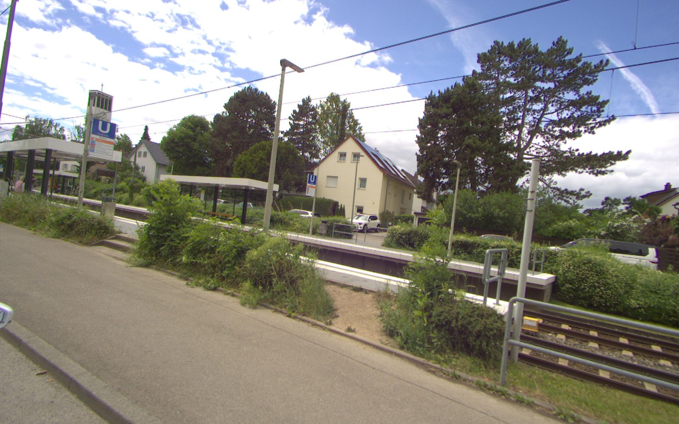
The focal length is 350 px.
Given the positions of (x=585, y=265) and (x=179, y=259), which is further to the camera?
(x=585, y=265)

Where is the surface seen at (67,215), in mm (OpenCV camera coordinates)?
(-7550, -153, 9624)

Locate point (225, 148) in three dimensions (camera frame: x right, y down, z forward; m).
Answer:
(-14.59, -8.86, 44.21)

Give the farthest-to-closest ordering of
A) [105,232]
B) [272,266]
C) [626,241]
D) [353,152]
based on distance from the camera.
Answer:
[353,152] > [626,241] > [105,232] > [272,266]

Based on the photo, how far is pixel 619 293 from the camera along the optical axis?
1158cm

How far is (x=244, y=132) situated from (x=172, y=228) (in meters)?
47.6

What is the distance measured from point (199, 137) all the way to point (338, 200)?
24.9 metres

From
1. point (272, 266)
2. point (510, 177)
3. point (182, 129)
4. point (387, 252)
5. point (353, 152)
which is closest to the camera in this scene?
point (272, 266)

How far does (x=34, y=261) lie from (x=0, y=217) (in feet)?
26.7

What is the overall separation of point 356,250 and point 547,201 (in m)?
16.9

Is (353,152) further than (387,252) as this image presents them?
Yes

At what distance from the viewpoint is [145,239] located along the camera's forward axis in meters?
7.36

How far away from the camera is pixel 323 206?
33.5 m

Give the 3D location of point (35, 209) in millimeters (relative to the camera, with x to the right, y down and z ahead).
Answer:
(-9568, -359, 10911)

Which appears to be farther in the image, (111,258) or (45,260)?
(111,258)

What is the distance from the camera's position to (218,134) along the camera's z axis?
4789cm

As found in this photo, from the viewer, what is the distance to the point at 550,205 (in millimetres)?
24175

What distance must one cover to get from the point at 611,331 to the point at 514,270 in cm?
377

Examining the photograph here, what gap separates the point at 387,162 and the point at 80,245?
39179 mm

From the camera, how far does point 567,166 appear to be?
3307 cm

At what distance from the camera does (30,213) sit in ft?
35.6

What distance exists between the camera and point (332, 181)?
1562 inches

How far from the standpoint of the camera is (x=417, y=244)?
56.9ft
